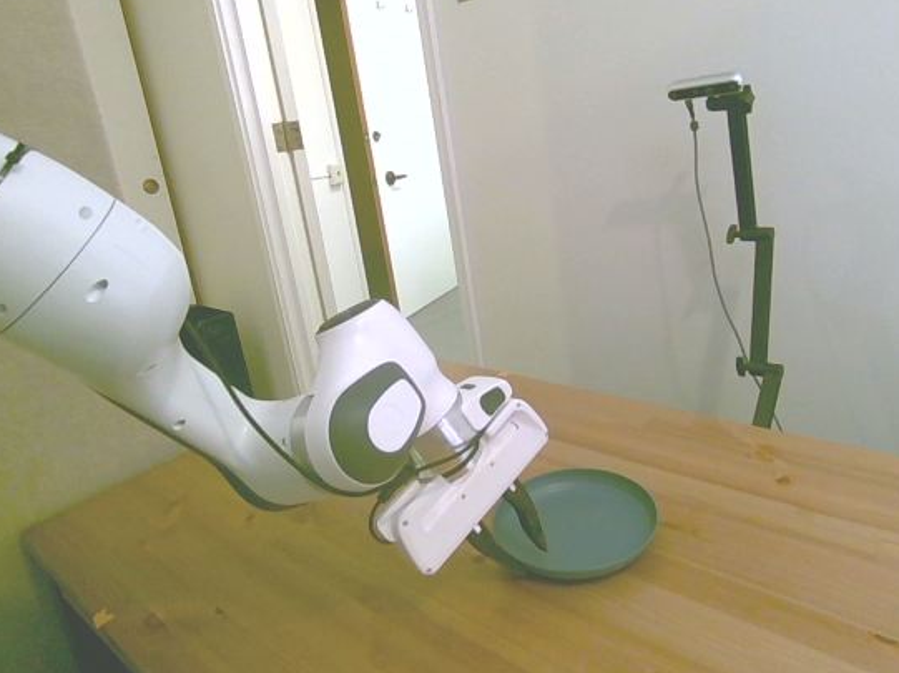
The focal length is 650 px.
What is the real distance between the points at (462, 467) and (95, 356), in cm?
34.6
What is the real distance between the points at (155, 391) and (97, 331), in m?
0.11
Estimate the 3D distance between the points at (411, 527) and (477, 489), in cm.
7.9
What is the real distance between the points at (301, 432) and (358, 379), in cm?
6.1
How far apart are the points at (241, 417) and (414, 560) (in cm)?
21.1
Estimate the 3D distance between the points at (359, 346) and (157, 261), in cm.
19.3
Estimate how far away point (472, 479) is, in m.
0.66
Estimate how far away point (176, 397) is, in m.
0.52
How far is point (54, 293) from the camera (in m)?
0.38
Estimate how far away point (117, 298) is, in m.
0.40
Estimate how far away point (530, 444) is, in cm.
70.3
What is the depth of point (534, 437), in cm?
70.6
